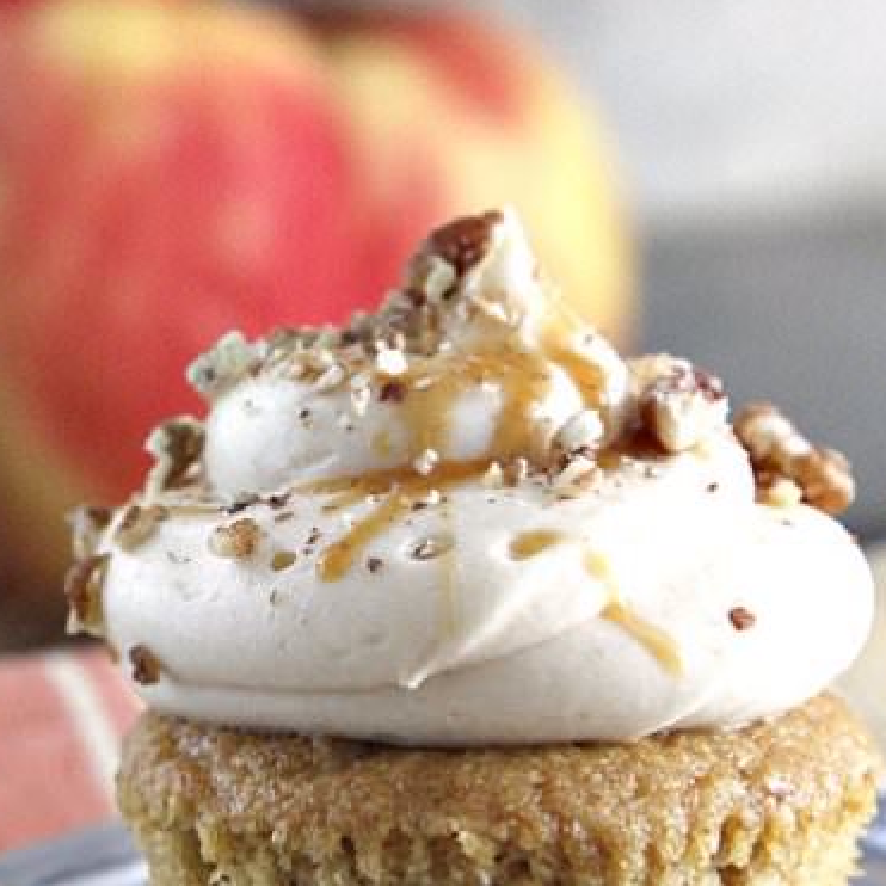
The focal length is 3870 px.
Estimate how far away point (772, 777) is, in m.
0.330
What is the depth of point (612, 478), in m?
0.332
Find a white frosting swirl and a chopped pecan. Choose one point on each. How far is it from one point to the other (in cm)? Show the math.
White frosting swirl: at (474, 545), depth ~ 32.4 cm
Chopped pecan: at (794, 459), depth ~ 35.3 cm
Gap across the image ~ 3.2 cm
Depth gap = 35.3 - 32.4 = 2.9 cm
Straight-line distance = sqrt(gap across the image**2 + depth gap**2) = sqrt(3.2**2 + 2.9**2) = 4.3 cm
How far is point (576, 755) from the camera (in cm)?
32.7
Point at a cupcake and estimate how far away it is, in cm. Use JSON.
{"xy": [483, 722], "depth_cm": 32.5}
